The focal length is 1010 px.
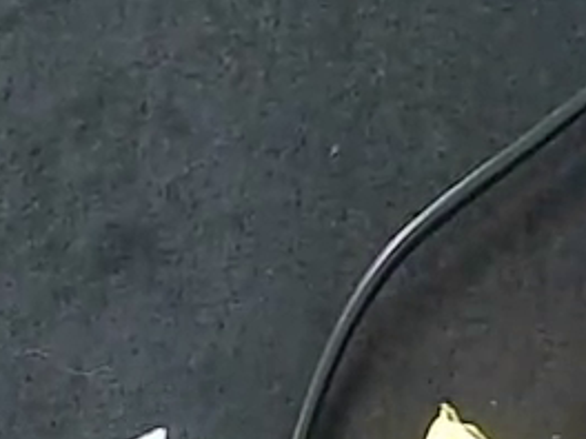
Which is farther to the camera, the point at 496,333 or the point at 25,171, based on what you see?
the point at 25,171

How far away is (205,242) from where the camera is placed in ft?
0.603

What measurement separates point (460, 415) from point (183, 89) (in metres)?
0.082

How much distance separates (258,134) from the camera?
7.52 inches

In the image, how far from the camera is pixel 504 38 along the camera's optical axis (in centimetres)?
19.1

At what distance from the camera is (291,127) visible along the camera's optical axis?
0.191 metres

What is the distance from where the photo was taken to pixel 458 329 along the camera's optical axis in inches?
6.70

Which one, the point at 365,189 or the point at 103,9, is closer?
the point at 365,189

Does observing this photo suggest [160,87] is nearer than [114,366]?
No

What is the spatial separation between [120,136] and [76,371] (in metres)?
0.047

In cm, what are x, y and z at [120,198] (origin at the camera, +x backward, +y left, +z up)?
(-19.0, 3.3, 0.4)

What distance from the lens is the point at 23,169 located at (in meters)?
0.196

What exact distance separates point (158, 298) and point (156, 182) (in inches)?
0.92

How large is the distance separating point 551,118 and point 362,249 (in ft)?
0.126

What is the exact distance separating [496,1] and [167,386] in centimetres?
9.4

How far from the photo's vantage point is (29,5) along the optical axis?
21.2cm

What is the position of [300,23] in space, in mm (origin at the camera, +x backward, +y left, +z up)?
(-200, -1, 38)

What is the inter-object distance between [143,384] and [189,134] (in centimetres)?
5.0

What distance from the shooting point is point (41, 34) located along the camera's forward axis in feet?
0.684

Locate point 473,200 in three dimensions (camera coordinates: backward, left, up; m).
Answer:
(-0.179, -0.031, 0.003)

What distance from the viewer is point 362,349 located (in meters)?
0.171
